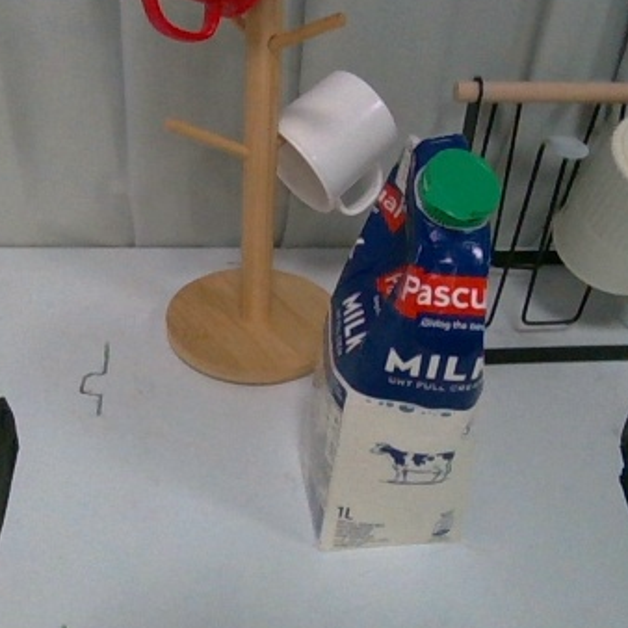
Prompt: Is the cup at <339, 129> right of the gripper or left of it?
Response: right

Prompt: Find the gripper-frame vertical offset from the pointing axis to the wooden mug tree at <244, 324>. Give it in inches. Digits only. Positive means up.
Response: -9.3

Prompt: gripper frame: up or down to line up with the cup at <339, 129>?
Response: down

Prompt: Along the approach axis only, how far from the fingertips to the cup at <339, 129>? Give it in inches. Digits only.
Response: 14.3

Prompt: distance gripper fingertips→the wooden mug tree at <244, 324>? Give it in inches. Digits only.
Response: 16.5

